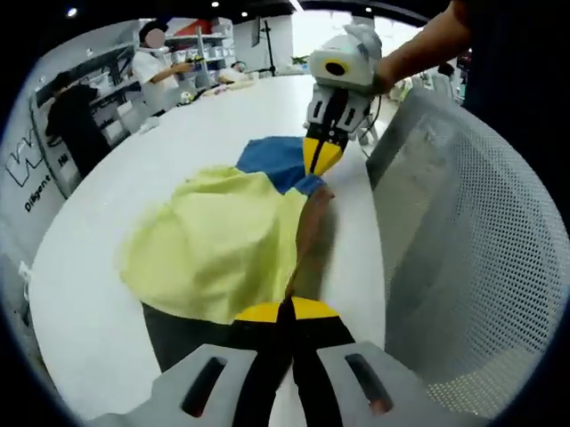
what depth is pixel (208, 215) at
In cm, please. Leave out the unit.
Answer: 19.1
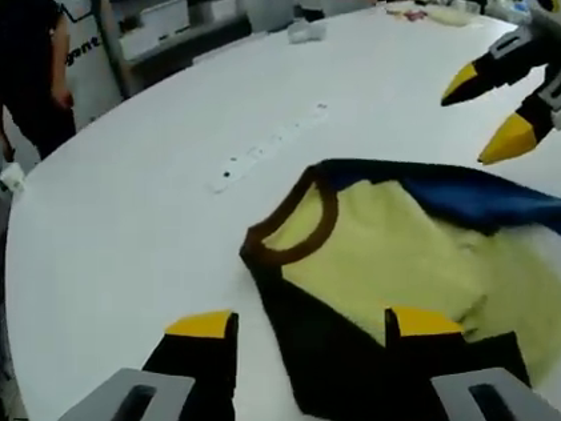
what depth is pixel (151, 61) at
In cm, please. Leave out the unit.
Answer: 184.0
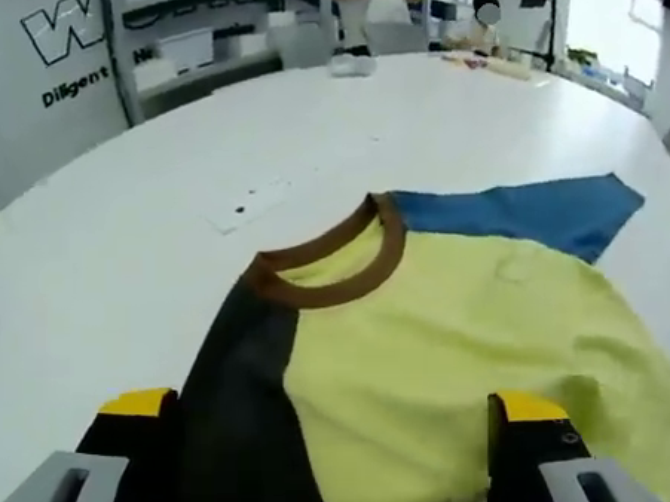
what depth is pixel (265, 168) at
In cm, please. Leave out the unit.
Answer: 38.7
